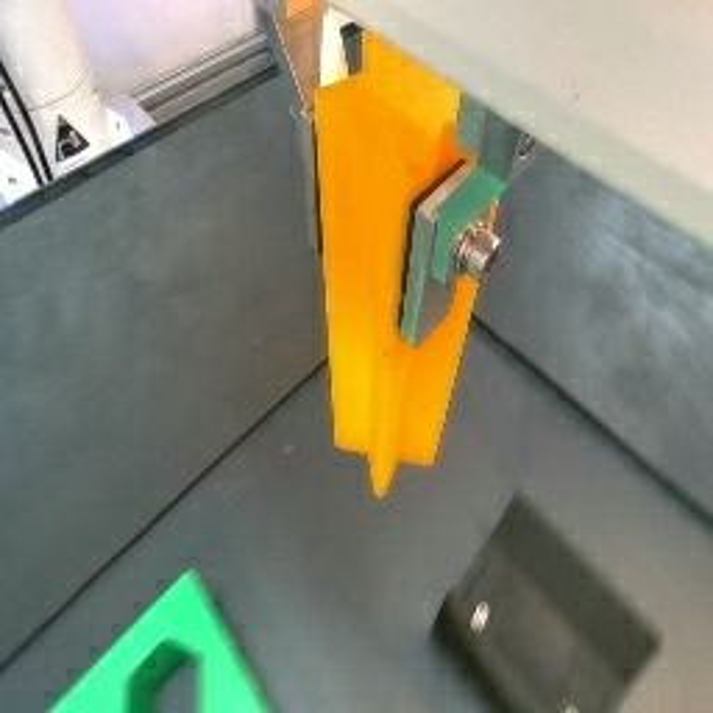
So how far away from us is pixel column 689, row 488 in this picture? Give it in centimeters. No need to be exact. It's about 38 cm away.
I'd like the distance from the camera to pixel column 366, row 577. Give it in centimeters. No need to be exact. The camera is 36 cm from pixel column 366, row 577.
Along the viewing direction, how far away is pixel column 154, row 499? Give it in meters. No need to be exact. It's about 0.38 m away.
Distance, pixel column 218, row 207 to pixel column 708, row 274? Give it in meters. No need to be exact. Close to 0.44 m.
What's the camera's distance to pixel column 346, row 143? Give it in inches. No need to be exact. Depth: 5 in.
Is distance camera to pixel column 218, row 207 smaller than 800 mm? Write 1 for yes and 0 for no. 1
